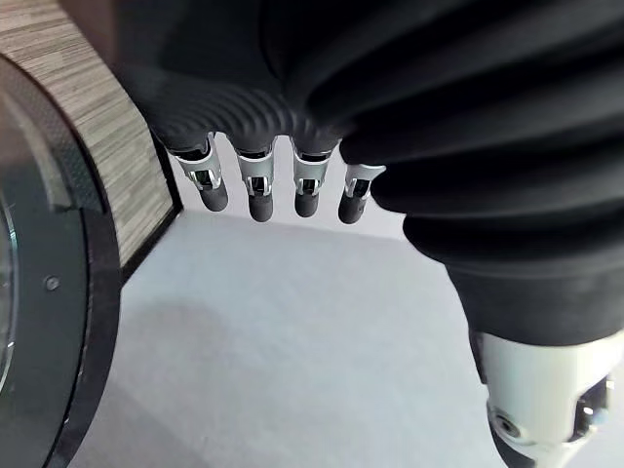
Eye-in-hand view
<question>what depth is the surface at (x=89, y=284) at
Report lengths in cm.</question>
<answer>Approximately 19.5 cm.</answer>
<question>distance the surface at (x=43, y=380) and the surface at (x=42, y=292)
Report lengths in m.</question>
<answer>The distance is about 0.057 m.</answer>
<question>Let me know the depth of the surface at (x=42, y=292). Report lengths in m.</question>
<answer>The surface at (x=42, y=292) sits about 0.198 m away.</answer>
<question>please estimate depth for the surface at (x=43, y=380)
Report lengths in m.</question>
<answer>Close to 0.191 m.</answer>
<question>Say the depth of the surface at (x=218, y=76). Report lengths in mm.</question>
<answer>Somewhere near 74 mm.</answer>
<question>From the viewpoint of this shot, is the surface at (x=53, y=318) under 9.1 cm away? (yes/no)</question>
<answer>No.</answer>
